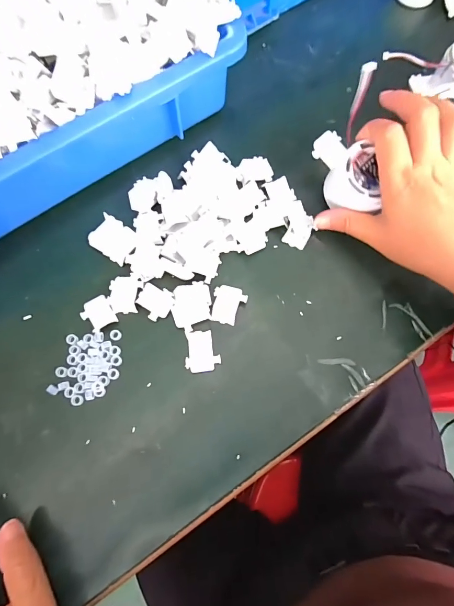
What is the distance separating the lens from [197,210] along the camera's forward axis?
329mm

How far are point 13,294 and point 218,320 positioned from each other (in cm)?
19.8

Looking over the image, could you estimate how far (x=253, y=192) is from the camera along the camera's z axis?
1.116ft

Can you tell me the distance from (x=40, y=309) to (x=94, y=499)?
17.2 cm

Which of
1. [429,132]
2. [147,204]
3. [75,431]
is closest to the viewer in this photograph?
[429,132]

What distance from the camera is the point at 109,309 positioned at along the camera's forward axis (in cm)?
31.0

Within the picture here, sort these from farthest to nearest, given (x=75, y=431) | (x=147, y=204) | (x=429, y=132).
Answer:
1. (x=147, y=204)
2. (x=75, y=431)
3. (x=429, y=132)

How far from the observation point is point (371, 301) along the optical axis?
12.28 inches

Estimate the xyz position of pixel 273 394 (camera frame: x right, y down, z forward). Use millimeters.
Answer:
(40, 77, 292)

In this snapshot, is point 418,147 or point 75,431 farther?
point 75,431

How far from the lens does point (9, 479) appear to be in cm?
27.8

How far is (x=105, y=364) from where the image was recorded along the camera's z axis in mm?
298

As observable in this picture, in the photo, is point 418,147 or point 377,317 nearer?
point 418,147

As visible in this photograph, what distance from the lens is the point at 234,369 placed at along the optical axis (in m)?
0.296

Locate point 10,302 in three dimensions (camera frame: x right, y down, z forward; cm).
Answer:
(-20.3, -0.1, 32.4)

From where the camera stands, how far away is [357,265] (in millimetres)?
321

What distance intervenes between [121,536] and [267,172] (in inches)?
13.48

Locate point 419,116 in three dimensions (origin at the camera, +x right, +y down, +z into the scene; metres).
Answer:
(0.143, -0.139, 0.256)

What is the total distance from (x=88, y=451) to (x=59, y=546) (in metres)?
0.071

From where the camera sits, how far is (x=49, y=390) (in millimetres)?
290

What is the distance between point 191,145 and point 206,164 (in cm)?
3.0

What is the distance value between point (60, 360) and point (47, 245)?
0.116 meters

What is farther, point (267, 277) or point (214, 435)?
point (267, 277)
